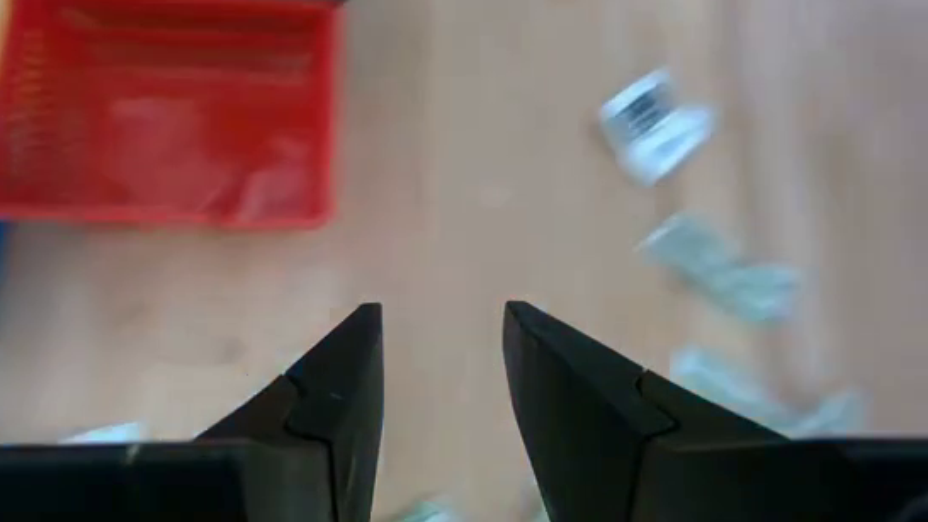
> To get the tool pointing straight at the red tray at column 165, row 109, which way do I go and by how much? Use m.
You'd go 0.132 metres to the left and 0.012 metres up.
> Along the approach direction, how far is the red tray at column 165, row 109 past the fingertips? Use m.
Looks like 0.205 metres.
